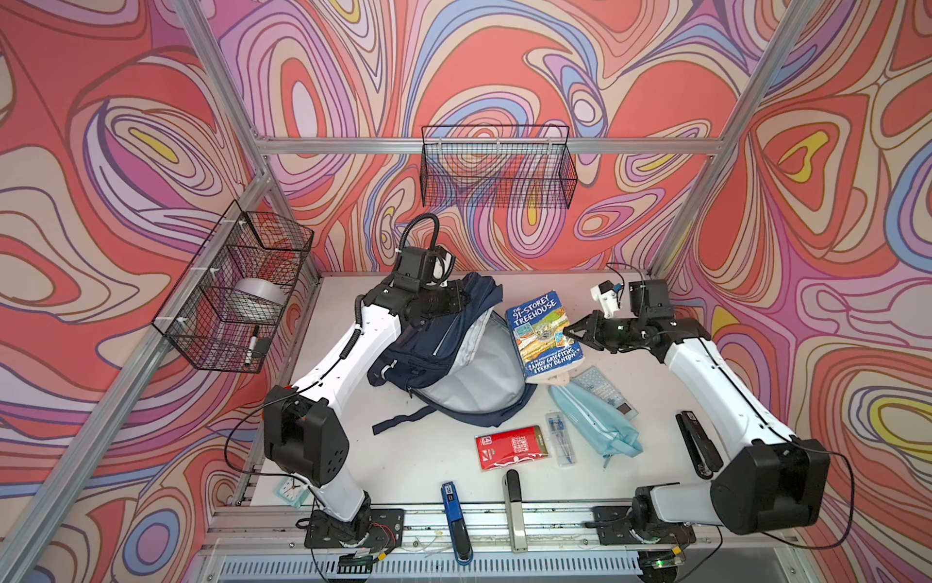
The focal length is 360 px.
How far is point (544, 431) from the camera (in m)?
0.882
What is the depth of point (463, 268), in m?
1.275
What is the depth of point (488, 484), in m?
0.807
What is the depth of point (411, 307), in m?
0.593
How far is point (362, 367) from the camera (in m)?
0.520
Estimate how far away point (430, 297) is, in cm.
69.2
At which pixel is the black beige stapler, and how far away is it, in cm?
(514, 498), 74.0 cm
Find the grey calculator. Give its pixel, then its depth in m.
(592, 377), 0.966 m
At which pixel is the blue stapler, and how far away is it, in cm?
(450, 498), 74.8 cm
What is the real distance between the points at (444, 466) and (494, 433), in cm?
14.2
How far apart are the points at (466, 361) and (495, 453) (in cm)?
24.8
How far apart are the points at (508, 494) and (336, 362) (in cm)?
48.6
